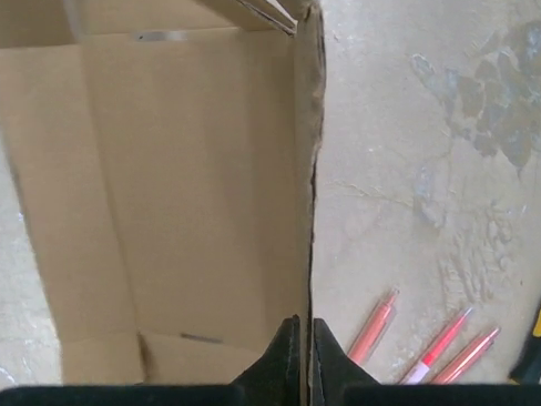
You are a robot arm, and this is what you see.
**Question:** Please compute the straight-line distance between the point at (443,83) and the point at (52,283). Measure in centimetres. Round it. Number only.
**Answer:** 29

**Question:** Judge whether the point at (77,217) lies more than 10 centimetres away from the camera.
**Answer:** Yes

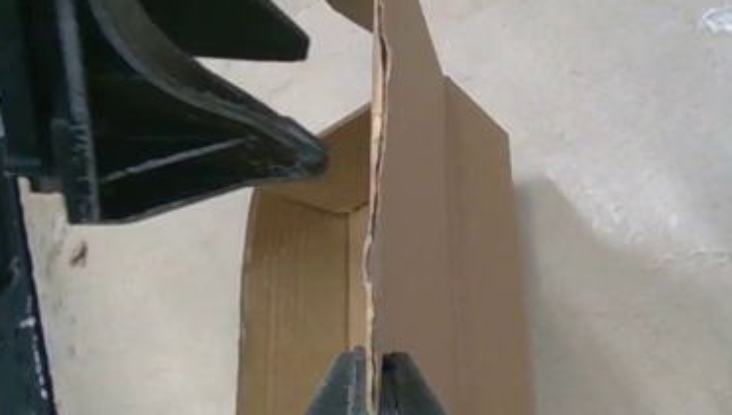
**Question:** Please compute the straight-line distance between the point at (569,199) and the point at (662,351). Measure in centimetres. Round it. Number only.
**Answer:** 7

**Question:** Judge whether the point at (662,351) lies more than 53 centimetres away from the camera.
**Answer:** No

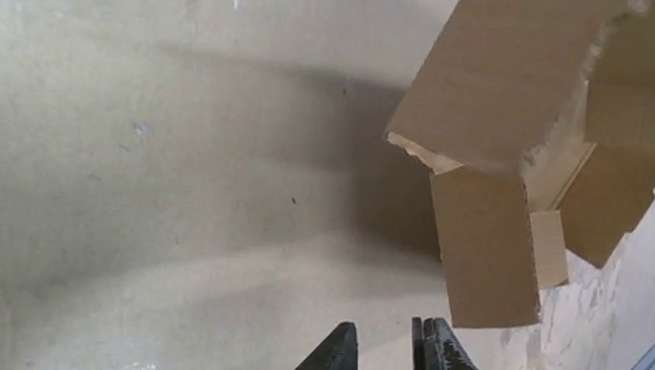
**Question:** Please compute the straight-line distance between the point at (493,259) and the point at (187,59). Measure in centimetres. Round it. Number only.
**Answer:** 11

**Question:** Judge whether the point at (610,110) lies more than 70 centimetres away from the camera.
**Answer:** No

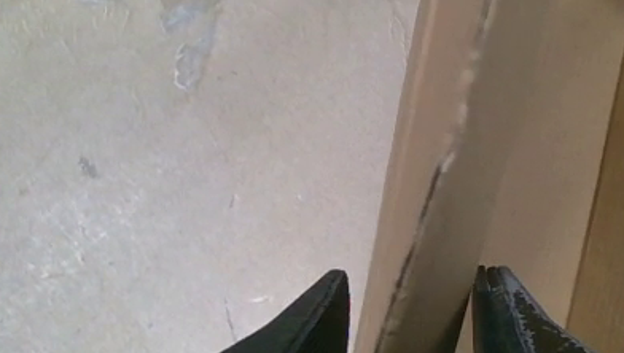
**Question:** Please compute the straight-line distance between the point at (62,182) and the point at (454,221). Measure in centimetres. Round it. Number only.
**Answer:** 24

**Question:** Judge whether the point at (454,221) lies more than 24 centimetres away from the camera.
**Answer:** No

